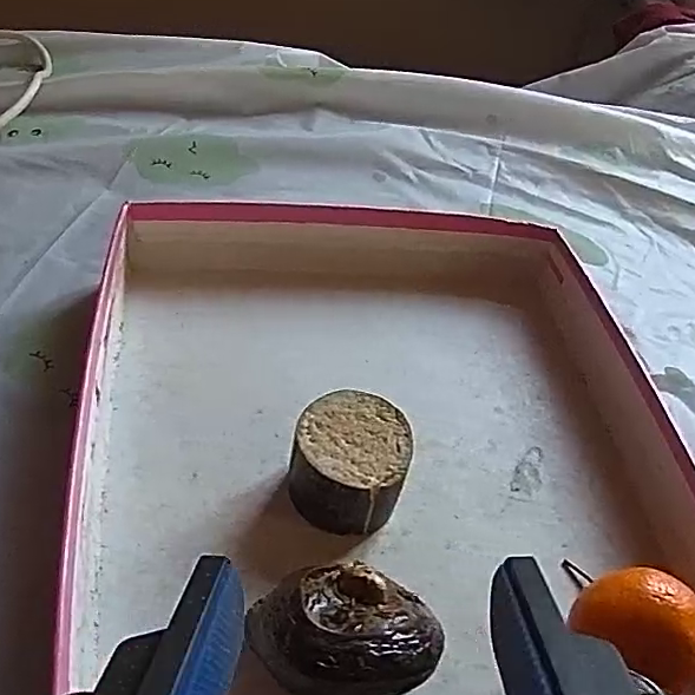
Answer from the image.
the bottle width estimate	not found
